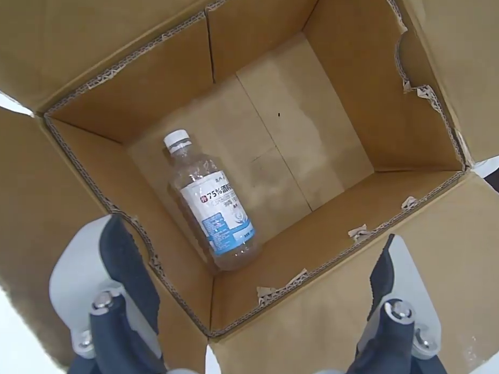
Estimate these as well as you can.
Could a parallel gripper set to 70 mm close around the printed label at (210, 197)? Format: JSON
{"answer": true}

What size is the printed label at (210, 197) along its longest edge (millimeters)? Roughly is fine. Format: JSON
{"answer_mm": 90}

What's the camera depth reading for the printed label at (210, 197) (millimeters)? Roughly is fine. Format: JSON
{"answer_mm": 299}

